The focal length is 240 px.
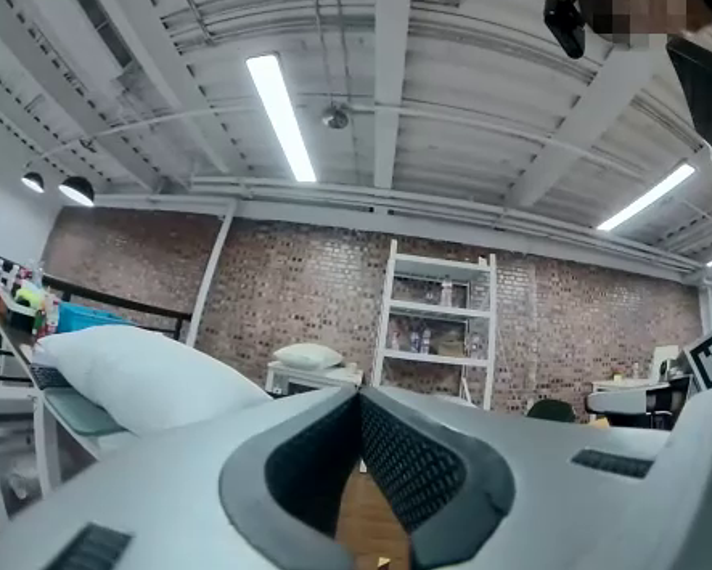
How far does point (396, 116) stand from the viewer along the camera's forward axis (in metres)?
1.53

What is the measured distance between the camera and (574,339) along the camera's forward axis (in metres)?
2.50

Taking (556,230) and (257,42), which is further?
(556,230)

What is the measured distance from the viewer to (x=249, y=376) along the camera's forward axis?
104.75 inches

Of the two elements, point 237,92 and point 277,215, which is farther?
point 277,215

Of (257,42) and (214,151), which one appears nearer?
(257,42)

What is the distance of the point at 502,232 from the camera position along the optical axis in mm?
2886

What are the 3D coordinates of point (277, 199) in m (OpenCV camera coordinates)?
(-1.102, -1.164, 3.147)

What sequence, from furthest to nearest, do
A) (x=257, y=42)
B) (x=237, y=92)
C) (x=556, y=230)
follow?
(x=556, y=230) > (x=237, y=92) > (x=257, y=42)

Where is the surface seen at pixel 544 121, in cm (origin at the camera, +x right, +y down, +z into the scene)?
(167.6, -142.6, 151.1)

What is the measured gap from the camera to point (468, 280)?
2639 mm

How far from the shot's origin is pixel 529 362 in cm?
250.7

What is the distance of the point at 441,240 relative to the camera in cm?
290.3

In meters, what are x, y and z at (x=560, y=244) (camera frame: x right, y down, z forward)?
(2.925, -0.513, 2.796)

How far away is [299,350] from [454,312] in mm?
1410

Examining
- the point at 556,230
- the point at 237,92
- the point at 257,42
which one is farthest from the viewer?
the point at 556,230

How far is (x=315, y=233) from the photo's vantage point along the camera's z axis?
299.9 cm

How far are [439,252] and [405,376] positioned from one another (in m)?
1.52

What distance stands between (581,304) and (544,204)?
1.48 m

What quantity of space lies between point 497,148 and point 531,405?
296.5cm

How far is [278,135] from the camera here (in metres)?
1.57

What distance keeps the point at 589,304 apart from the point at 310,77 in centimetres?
430.6

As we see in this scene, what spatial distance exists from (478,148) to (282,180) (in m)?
2.17
